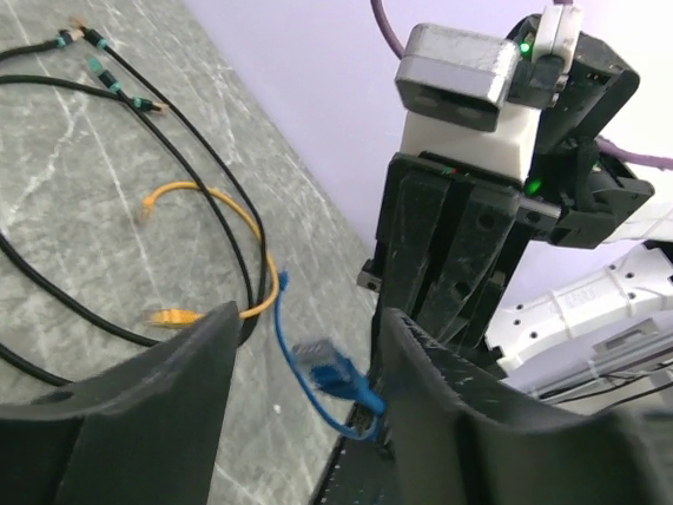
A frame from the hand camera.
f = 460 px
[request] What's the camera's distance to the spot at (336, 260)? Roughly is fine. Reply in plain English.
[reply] It's 0.69m away.
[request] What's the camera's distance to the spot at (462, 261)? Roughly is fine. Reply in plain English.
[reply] It's 0.21m away.
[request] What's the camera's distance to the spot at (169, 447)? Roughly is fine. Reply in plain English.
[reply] It's 0.08m away.
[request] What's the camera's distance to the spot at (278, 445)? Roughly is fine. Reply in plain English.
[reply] It's 0.40m away.
